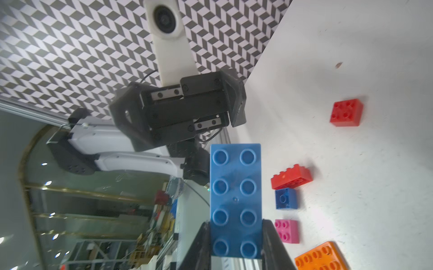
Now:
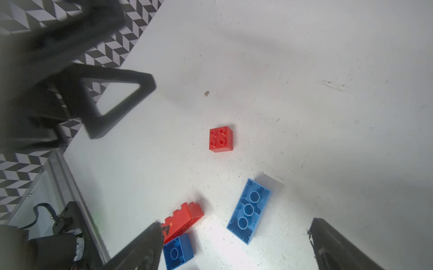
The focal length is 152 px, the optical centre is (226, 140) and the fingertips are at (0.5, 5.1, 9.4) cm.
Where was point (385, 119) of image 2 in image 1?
out of view
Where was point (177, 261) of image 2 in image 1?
[284, 204]
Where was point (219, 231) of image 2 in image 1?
[325, 198]
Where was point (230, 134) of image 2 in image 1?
[359, 108]
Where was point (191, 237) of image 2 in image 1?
[297, 194]
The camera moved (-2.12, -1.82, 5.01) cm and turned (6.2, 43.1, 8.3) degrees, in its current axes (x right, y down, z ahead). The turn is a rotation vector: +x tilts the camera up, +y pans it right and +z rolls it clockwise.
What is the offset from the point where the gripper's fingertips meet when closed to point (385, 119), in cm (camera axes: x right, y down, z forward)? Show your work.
Same point in image 1: out of view, so can't triangulate
Depth: about 17.3 cm
Right of the camera: about 18.3 cm
Down from the camera: about -2.4 cm
Offset = (right, down, depth) - fingertips = (18.3, -2.4, 17.3) - (0.5, 5.1, 9.4) = (17.8, -7.5, 7.9) cm
Would closing now pinch that exact spot? no
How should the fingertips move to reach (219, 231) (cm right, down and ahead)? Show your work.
Same point in image 1: (325, 198)
Lens distortion: small
Corrected for the turn = (325, 198) rotated by (-6.2, -43.1, -8.3) degrees = (208, 201)
Disparity in y = 201 - 231 = -30 px
Pixels from centre = 201 - 140 = 61 px
Depth = (focal length * move down - pixels from centre * move ahead) / disparity = (152 * (-1.82) - 61 * 5.01) / (-30) = (-276.64 - 305.61) / (-30) = -582.25 / (-30) = 19.4 cm
Right of the camera: about -0.9 cm
Down from the camera: about 10.9 cm
Offset = (right, down, depth) - fingertips = (-0.9, 10.9, 19.4) - (0.5, 5.1, 9.4) = (-1.4, 5.8, 10.0) cm
Would closing now pinch that exact spot? no
